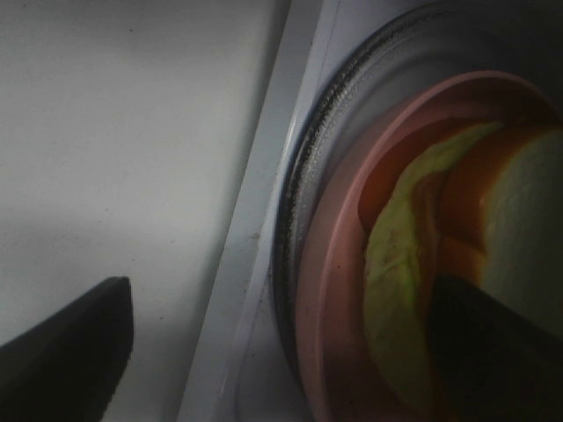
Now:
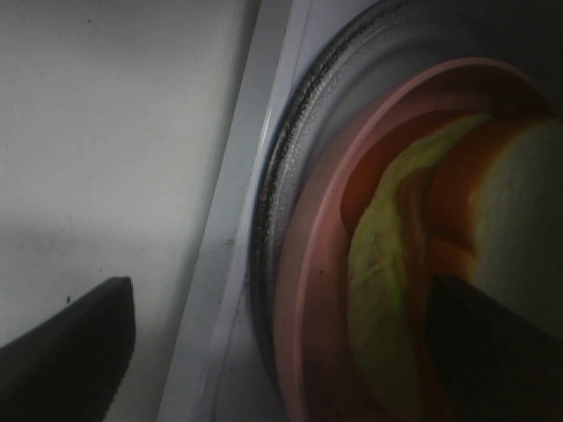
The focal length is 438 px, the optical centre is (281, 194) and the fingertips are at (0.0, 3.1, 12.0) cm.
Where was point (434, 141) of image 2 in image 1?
[448, 146]
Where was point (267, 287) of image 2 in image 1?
[289, 279]
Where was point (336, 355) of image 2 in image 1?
[352, 346]
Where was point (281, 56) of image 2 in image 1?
[308, 66]
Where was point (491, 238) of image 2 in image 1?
[500, 238]
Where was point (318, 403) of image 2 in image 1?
[334, 388]
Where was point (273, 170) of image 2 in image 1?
[297, 170]
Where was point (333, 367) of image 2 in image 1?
[349, 356]
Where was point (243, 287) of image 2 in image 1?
[267, 278]
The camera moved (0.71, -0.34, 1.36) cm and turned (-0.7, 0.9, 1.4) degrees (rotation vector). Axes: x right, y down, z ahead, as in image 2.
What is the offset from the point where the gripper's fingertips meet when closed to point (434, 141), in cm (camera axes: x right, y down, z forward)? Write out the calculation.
Match in image 1: (448, 146)
Lens distortion: small
Corrected for the turn = (448, 146) rotated by (0.7, -0.9, -1.4) degrees = (439, 137)
Disparity in x = 439 − 434 = 5 px, too small to triangulate
Estimated depth ≈ 19.6 cm
Right of the camera = (x − centre x) × depth ÷ focal length = (434 − 281) × 19.6 ÷ 438 = 6.8 cm
Down from the camera = (y − centre y) × depth ÷ focal length = (141 − 194) × 19.6 ÷ 438 = -2.4 cm
Offset = (right, down, depth) − fingertips = (6.8, -2.4, 19.6) − (0.0, 3.1, 12.0) = (6.8, -5.5, 7.6) cm
Between the fingers? no
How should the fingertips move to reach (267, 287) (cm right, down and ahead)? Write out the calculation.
Match in image 1: (289, 279)
Lens distortion: small
Corrected for the turn = (289, 279) rotated by (0.7, -0.9, -1.4) degrees = (284, 273)
Disparity in x = 284 − 267 = 17 px
Pixels from centre = 284 − 281 = 3 px
Depth = (focal length × move right − pixels from centre × move ahead) ÷ disparity = (438 × 0.71 − 3 × 1.36) ÷ 17 = (310.98 − 4.08) ÷ 17 = 306.9 ÷ 17 = 18.1 cm
Right of the camera = (x − centre x) × depth ÷ focal length = (267 − 281) × 18.1 ÷ 438 = -0.6 cm
Down from the camera = (y − centre y) × depth ÷ focal length = (287 − 194) × 18.1 ÷ 438 = 3.8 cm
Offset = (right, down, depth) − fingertips = (-0.6, 3.8, 18.1) − (0.0, 3.1, 12.0) = (-0.6, 0.7, 6.1) cm
Between the fingers? no
